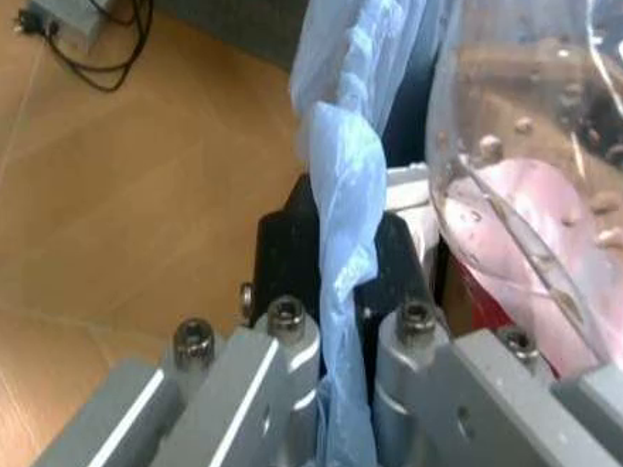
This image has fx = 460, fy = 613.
In this image, the depth of the surface at (187, 162) is roughly 98.7 cm.
From the viewpoint of this photo, the light-blue bag @ (353, 142) is 10.5 cm away.
The distance from the light-blue bag @ (353, 142) to the surface at (133, 330) is 80.7 cm.
The distance between the lens and the surface at (55, 293) is 78.1 cm.
The depth of the surface at (78, 92) is 91.7 cm.
Relative to the camera, the surface at (133, 330) sits at a depth of 82.5 cm.
The camera is separated from the surface at (26, 173) by 81.8 cm.
